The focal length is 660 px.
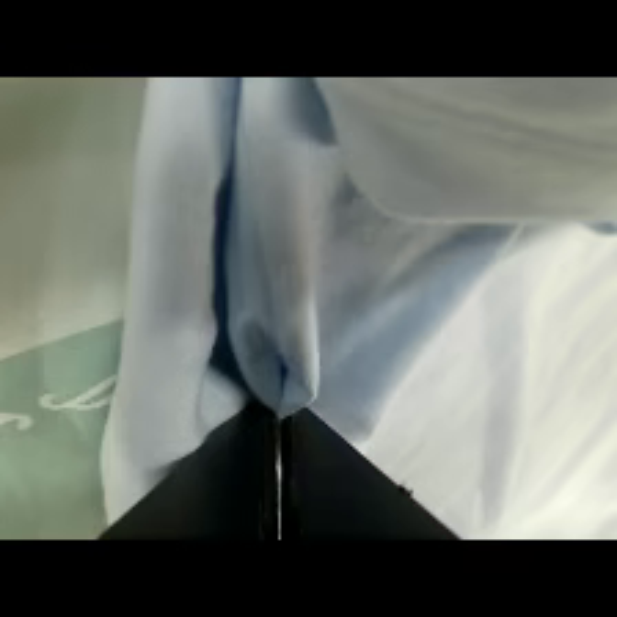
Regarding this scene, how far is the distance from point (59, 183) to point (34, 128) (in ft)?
0.039

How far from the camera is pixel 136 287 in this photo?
5.82 inches

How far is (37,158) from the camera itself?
12.5cm

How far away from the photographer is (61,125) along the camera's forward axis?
12.4 centimetres

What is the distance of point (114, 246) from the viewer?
142 millimetres

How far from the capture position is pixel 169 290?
0.147 m

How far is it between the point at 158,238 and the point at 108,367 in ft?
0.116

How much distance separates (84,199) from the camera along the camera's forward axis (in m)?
0.133

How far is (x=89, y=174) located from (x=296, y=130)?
0.152 ft

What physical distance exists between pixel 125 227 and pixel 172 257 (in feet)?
0.039

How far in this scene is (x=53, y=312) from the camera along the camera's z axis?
0.144m

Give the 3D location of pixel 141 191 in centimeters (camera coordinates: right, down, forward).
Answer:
(-3.0, -2.7, 13.7)

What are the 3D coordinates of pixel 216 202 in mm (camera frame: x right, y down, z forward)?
(-16, -25, 145)

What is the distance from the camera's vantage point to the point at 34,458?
16.2 cm

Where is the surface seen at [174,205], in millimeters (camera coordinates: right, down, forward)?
(-24, -24, 141)

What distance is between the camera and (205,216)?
5.69 inches
